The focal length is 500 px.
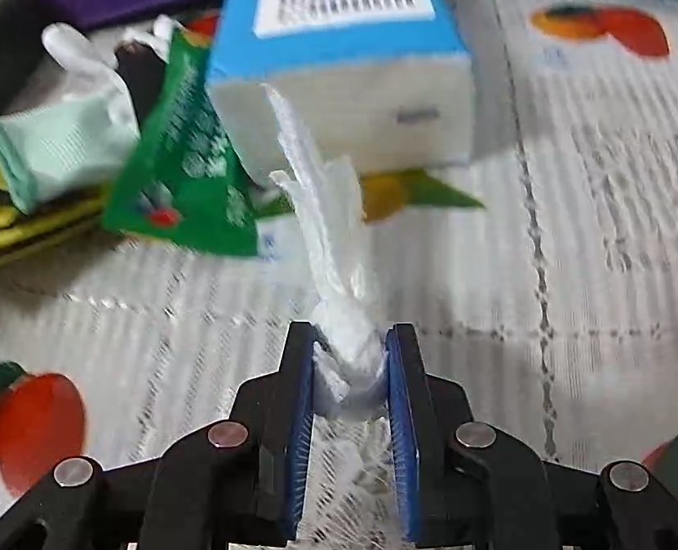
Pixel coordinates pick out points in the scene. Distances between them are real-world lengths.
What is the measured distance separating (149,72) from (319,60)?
10.1 cm

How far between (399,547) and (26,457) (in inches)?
5.09

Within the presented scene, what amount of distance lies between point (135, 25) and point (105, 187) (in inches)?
7.61

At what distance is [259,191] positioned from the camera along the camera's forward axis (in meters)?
0.194

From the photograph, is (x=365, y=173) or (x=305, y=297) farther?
(x=365, y=173)

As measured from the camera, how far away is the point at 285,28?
158mm

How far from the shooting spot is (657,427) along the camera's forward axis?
0.125 metres

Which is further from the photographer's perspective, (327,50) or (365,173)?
(365,173)

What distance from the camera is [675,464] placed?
0.117 meters

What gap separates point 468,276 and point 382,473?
7.0 centimetres

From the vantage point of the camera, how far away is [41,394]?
0.525 ft

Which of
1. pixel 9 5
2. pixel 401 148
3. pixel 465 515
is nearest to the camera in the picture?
pixel 465 515

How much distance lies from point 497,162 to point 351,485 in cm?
13.1

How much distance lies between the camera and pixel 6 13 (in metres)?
0.247

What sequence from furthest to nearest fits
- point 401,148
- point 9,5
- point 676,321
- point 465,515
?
point 9,5 → point 401,148 → point 676,321 → point 465,515

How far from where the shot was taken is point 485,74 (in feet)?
0.707

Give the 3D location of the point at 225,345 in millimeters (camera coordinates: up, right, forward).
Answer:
(-24, -37, 163)

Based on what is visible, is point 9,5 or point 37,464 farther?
point 9,5

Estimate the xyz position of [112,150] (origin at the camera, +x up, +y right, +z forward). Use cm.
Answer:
(4.5, -8.7, 17.3)

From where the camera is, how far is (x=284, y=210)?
18.8 centimetres

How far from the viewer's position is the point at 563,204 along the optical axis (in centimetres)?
17.2

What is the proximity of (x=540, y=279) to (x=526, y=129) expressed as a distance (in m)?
0.074

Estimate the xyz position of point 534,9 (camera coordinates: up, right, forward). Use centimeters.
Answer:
(14.8, 11.2, 24.0)
